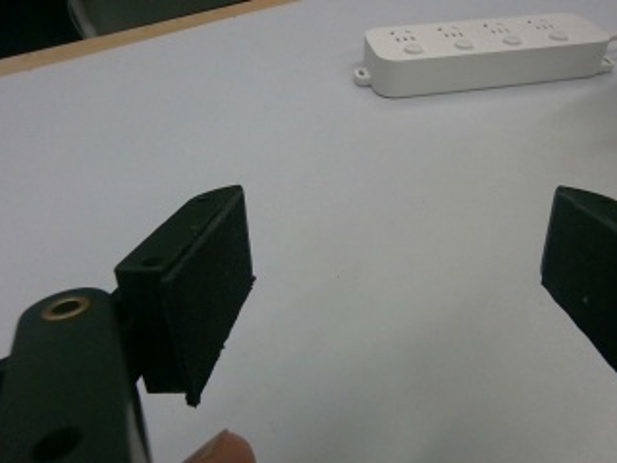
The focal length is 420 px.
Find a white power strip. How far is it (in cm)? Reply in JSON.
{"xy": [469, 54], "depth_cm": 32.1}
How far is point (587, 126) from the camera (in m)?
0.307
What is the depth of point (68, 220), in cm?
23.9
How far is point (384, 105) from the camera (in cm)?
33.0
